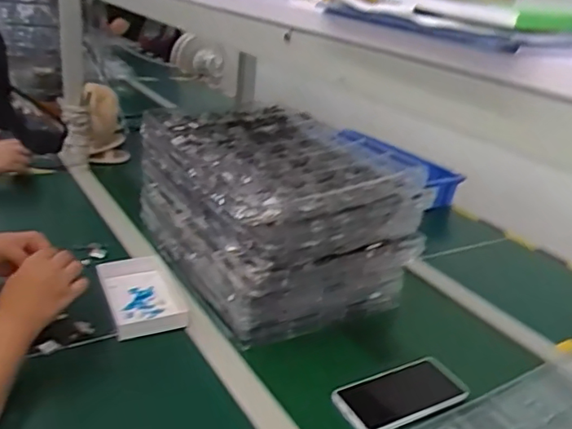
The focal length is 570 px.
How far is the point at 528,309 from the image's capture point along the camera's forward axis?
3.654 feet

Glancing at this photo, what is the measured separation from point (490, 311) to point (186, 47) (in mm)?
2206

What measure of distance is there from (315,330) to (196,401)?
216 millimetres

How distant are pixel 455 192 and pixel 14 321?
959 mm

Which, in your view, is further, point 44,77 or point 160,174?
point 44,77

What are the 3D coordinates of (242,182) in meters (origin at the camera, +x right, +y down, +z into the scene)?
(-0.062, -0.046, 0.817)

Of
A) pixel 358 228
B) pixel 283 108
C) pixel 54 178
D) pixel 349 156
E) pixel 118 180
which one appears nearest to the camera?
pixel 358 228

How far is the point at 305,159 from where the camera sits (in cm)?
91.7

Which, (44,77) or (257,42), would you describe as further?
(44,77)

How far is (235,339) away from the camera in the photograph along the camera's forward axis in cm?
78.7

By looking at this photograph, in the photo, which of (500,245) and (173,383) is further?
(500,245)

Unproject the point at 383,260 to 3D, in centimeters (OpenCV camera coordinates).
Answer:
(14.6, 6.9, 85.4)

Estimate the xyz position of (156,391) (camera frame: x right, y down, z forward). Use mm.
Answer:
(-160, 218, 706)

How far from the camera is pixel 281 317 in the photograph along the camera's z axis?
32.00 inches

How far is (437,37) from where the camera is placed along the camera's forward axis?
1.299ft

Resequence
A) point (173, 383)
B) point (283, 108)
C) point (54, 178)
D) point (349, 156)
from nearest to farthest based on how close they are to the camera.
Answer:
point (173, 383), point (349, 156), point (283, 108), point (54, 178)

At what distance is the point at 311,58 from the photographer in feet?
1.711

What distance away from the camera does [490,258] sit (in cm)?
115.1

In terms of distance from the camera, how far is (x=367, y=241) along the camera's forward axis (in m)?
0.855

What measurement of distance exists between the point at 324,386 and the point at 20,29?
4.061ft

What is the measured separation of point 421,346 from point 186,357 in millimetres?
387

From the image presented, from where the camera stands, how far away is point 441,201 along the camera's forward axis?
1297 millimetres

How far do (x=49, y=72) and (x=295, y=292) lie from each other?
1102 millimetres
